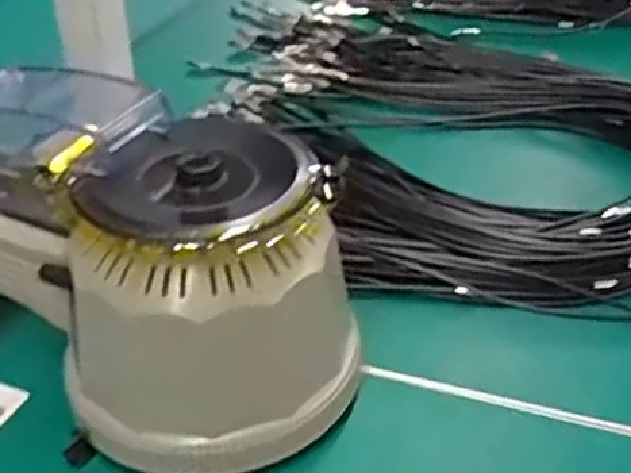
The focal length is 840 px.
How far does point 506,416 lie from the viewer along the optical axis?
0.49 m

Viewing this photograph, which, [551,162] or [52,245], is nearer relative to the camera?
[52,245]

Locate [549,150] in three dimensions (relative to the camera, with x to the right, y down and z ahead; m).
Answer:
(0.219, -0.081, 0.764)

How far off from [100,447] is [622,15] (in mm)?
833

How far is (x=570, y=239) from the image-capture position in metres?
0.58

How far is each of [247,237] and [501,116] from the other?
1.543 ft

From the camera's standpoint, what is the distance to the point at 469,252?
0.58 metres

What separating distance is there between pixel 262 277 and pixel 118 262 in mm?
68

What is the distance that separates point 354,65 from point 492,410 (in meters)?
0.47

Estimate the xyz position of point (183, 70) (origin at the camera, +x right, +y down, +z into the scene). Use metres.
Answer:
(-0.130, -0.168, 0.886)

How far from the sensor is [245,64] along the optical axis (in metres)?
0.89

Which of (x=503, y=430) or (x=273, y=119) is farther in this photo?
(x=273, y=119)

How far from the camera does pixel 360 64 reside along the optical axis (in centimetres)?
86.1

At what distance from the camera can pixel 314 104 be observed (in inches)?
32.14

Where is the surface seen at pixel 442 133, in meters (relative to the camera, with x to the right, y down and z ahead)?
(0.121, -0.098, 0.789)

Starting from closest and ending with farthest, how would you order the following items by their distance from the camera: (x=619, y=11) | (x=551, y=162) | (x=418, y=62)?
1. (x=551, y=162)
2. (x=418, y=62)
3. (x=619, y=11)

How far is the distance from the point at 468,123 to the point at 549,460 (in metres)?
0.41

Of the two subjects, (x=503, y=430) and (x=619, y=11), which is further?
(x=619, y=11)

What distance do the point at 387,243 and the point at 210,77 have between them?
1.143 feet

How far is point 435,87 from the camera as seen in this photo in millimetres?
833

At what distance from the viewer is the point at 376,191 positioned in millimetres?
647

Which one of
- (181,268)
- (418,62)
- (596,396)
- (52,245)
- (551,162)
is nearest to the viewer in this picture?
(181,268)

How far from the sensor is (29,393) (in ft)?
1.70
